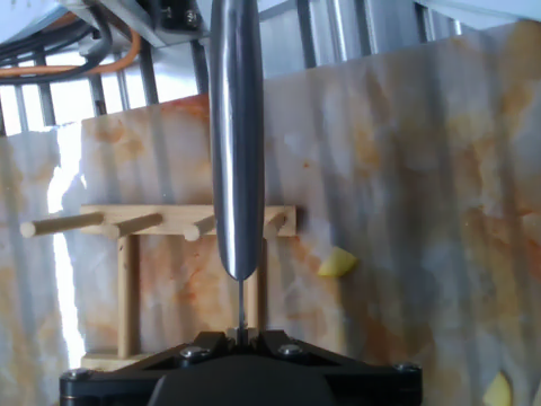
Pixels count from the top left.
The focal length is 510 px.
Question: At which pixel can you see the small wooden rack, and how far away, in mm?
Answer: column 129, row 293, 374 mm

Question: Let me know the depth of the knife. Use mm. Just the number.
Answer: 149

